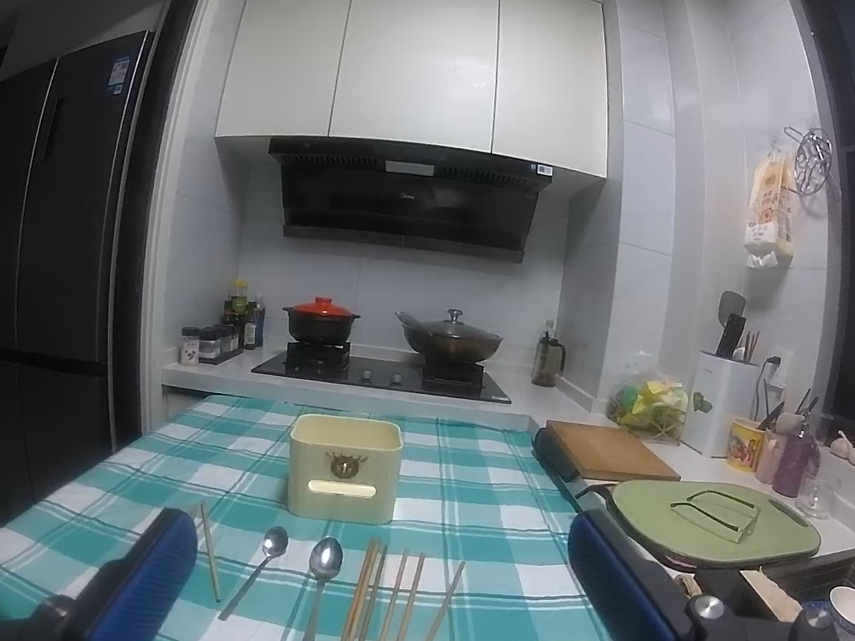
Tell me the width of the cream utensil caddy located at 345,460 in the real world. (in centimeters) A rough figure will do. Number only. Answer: 16
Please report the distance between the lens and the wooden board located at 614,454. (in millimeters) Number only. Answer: 822
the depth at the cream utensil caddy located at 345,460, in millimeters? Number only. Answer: 628
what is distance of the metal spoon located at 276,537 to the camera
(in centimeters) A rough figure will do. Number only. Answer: 56
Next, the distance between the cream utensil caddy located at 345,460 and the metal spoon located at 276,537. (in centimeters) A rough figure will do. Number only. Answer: 15
